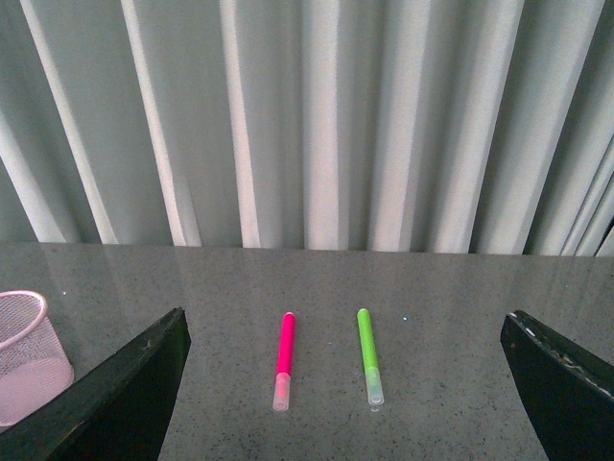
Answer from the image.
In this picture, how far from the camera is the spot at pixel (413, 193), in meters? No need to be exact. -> 0.61 m.
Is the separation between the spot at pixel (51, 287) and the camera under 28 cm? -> No.
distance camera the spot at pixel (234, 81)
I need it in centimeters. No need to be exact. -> 52 cm.
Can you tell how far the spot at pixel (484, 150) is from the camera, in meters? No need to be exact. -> 0.55 m.
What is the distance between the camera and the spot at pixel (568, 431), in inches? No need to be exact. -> 3 in.
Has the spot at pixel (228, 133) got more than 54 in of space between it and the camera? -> No.
